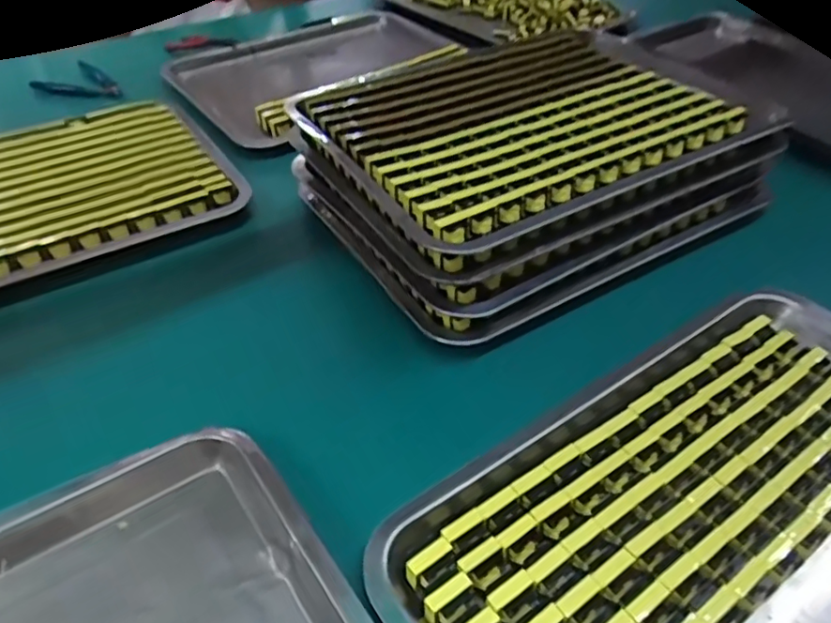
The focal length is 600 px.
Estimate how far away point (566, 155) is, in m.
0.551
